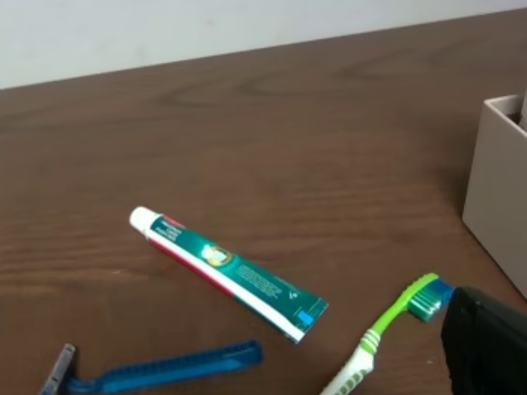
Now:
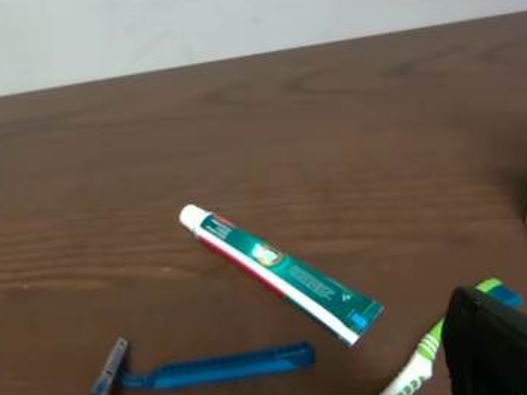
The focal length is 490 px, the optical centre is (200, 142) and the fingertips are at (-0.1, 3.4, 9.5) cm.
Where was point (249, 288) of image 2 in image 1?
[198, 288]
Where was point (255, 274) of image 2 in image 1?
[205, 274]
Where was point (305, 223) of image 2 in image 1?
[254, 223]
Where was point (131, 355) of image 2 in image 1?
[78, 360]
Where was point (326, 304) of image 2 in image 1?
[273, 302]
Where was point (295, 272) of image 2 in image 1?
[243, 272]
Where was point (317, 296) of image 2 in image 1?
[265, 295]
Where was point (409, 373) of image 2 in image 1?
[351, 367]
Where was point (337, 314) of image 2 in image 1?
[283, 312]
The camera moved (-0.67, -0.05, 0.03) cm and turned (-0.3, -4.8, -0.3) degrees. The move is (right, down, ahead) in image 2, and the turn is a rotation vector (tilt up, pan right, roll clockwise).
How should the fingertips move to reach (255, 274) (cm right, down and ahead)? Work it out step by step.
Same point in image 1: (205, 274)
Lens distortion: small, but the point shifts too little to triangulate reliably
Depth by eye ≈ 30.1 cm
Right of the camera = (x − centre x) × depth / focal length = (255 − 200) × 30.1 / 490 = 3.4 cm
Down from the camera = (y − centre y) × depth / focal length = (274 − 142) × 30.1 / 490 = 8.1 cm
Offset = (right, down, depth) − fingertips = (3.4, 8.1, 30.1) − (-0.1, 3.4, 9.5) = (3.5, 4.7, 20.6) cm
Between the fingers? no
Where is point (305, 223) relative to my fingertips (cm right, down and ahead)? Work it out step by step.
Same point in image 1: (254, 223)
Lens distortion: small
Without the rotation = (254, 223) rotated by (0.3, 4.8, 0.3) degrees = (296, 222)
Shift in x = 296 − 305 = -9 px, too small to triangulate
Depth by eye ≈ 34.9 cm
Right of the camera = (x − centre x) × depth / focal length = (305 − 200) × 34.9 / 490 = 7.5 cm
Down from the camera = (y − centre y) × depth / focal length = (223 − 142) × 34.9 / 490 = 5.8 cm
Offset = (right, down, depth) − fingertips = (7.5, 5.8, 34.9) − (-0.1, 3.4, 9.5) = (7.6, 2.4, 25.4) cm
Between the fingers? no
